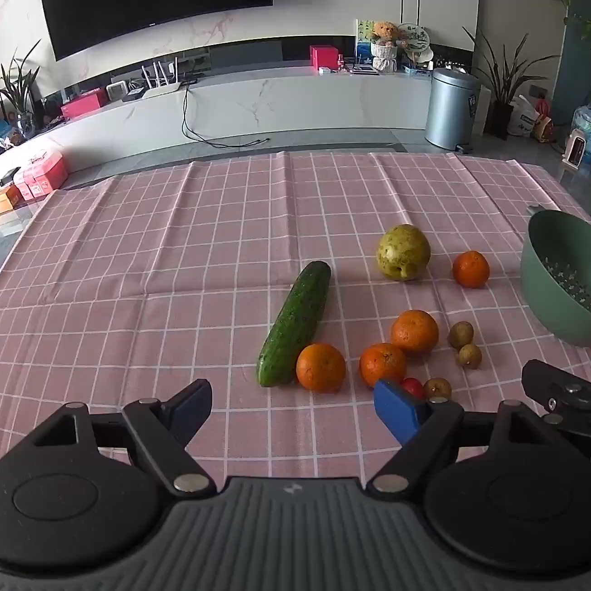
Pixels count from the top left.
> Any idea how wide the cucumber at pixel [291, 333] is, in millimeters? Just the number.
39
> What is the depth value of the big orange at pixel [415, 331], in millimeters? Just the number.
303
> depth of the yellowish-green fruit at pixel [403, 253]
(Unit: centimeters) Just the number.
34.6
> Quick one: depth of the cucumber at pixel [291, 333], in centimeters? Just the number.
31.2
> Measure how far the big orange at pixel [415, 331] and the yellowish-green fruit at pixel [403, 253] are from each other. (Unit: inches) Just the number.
3.5
